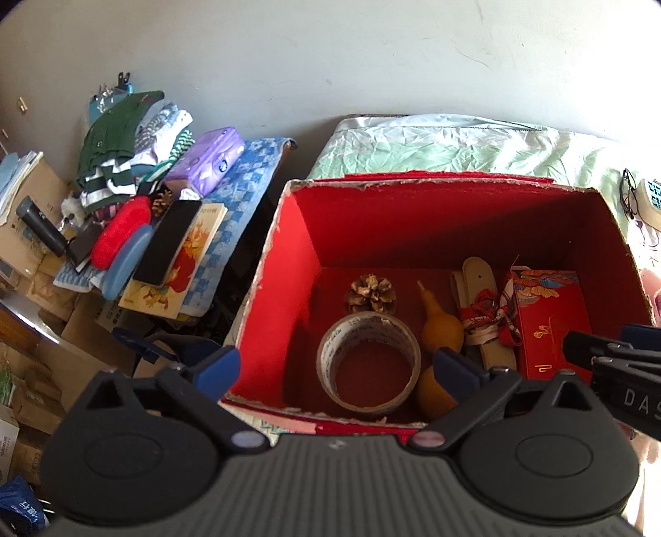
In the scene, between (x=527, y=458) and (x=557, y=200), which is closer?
(x=527, y=458)

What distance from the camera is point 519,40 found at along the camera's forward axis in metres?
0.349

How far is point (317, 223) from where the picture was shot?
0.993 feet

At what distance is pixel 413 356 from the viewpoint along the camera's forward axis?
240 millimetres

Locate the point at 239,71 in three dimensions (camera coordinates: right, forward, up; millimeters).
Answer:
(-224, 551, 455)

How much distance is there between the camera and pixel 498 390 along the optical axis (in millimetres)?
77

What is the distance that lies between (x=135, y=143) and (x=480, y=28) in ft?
2.239

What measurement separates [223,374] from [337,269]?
0.826ft

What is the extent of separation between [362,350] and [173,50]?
77.3 centimetres

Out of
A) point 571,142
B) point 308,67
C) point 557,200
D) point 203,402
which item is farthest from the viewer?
point 308,67

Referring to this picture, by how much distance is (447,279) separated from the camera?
0.326 meters

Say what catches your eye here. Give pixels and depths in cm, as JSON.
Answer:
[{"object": "yellow gourd", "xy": [440, 326], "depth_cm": 26.3}, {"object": "pine cone", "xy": [372, 293], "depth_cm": 28.8}, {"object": "red cardboard box", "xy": [454, 182], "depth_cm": 23.5}, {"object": "red case", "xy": [120, 231], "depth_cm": 45.4}, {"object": "tape roll", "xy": [367, 320], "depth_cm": 26.2}, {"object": "beige strap", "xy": [477, 276], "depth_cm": 28.8}]

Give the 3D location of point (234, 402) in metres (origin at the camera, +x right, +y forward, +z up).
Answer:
(-0.062, 0.161, -0.075)

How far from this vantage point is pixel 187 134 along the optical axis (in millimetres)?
631

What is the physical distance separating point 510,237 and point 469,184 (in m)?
0.086

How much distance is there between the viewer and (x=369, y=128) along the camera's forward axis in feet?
1.723

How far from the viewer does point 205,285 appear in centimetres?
41.2

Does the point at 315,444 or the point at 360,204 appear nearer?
the point at 315,444
